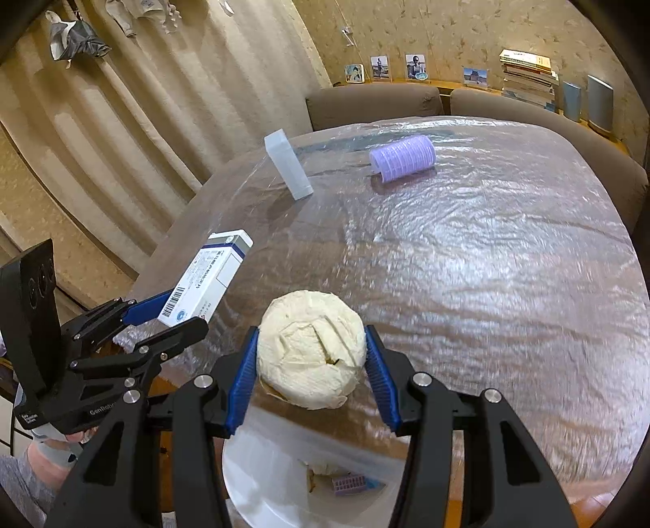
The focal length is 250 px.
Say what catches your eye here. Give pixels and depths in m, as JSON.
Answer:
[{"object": "cream crumpled paper wad", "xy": [310, 347], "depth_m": 0.105}, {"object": "medicine box", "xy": [204, 282], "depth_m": 0.153}]

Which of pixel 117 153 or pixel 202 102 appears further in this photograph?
pixel 202 102

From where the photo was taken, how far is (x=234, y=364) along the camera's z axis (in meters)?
0.086

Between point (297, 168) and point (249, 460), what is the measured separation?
1.405 feet

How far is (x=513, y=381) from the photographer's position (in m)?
0.107

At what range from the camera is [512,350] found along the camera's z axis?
11.8 centimetres

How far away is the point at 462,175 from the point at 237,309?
0.272 m

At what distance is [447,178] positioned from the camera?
226 mm

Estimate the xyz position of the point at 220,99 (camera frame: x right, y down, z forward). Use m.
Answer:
(-0.516, -0.968, 1.045)

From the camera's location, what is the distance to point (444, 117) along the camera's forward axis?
302 millimetres

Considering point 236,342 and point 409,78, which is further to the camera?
point 409,78

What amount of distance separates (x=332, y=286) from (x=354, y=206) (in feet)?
0.321

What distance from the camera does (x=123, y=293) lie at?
51.24 inches

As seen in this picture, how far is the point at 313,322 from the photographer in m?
0.109

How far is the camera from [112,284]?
1219 millimetres

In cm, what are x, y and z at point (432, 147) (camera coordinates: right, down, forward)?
(13.0, -14.3, 23.0)

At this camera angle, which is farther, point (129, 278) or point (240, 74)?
point (129, 278)

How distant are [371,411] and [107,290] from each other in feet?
5.736
